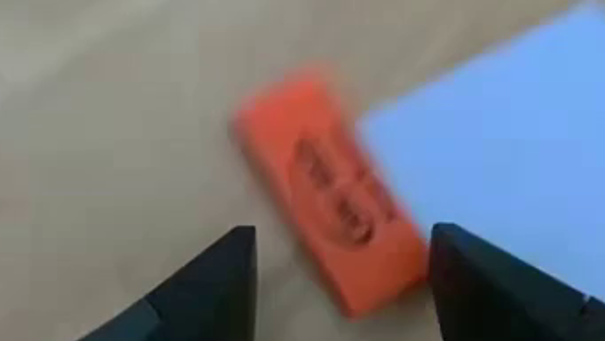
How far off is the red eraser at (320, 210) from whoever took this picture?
It's about 11.5 centimetres away.

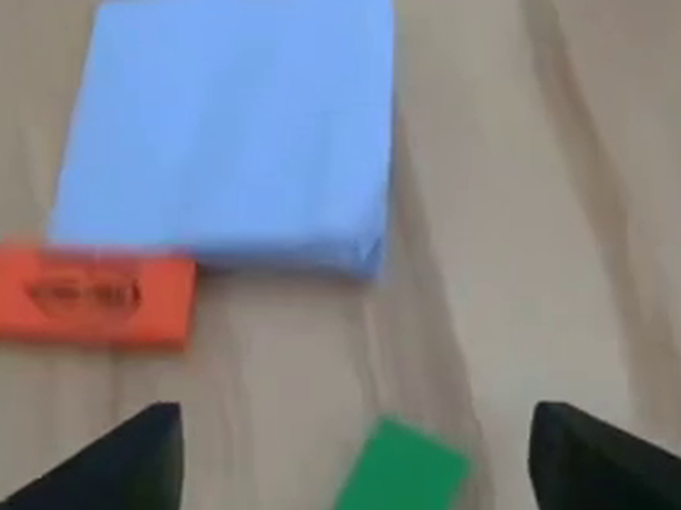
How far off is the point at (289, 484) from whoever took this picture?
It's about 15.4 centimetres away.

